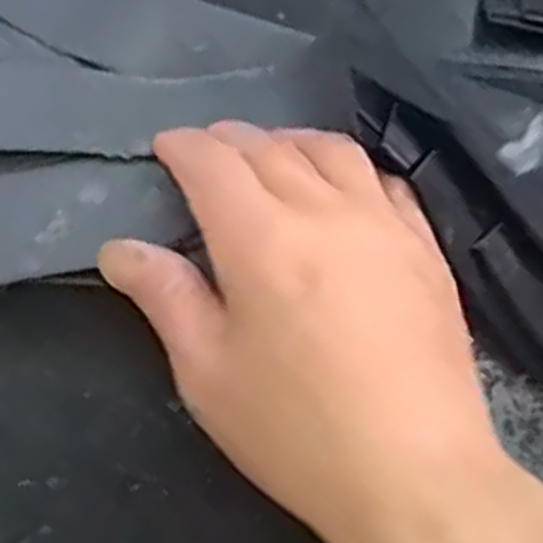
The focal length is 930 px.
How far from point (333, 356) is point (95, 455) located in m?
0.105

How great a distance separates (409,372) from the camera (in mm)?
219

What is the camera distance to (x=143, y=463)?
292mm

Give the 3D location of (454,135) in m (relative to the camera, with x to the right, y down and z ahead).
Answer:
(0.056, -0.042, 0.282)

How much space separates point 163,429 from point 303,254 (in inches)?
3.69

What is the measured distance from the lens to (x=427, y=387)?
0.717 ft

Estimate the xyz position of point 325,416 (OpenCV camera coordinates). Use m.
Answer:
(0.013, 0.033, 0.220)

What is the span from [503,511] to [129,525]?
0.124 metres

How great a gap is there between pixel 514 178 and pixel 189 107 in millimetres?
107

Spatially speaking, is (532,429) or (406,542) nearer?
(406,542)

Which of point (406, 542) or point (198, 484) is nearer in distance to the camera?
point (406, 542)

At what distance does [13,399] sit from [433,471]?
143mm

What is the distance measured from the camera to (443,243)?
27.6cm

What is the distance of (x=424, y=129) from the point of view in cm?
27.9

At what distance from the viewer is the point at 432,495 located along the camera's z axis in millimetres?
212

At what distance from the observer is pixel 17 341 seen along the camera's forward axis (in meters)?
0.301

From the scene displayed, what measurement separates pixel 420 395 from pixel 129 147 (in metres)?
0.128

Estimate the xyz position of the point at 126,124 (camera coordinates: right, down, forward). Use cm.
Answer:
(-4.6, -4.7, 29.7)

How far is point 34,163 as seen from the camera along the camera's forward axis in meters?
0.291

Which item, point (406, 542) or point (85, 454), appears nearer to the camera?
point (406, 542)

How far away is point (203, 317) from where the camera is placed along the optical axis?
0.244m
